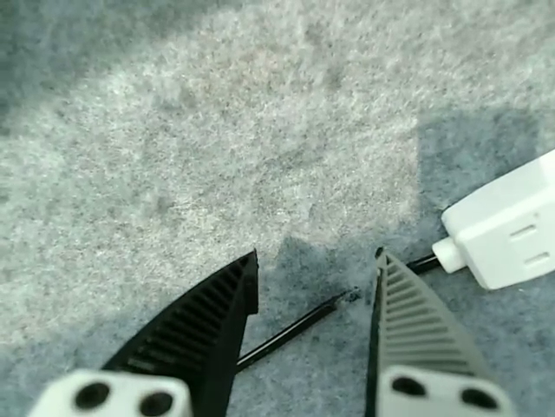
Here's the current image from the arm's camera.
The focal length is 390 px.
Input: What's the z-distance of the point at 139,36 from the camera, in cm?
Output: Around 11.7cm.
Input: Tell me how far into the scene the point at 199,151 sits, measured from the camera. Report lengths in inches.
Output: Approximately 5.1in.
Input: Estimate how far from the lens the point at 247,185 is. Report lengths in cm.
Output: Depth: 13.5cm.
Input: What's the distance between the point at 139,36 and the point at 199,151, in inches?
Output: I'd say 1.5in.
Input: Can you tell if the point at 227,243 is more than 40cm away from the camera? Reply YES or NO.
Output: NO
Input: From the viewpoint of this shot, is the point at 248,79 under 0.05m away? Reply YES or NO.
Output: NO
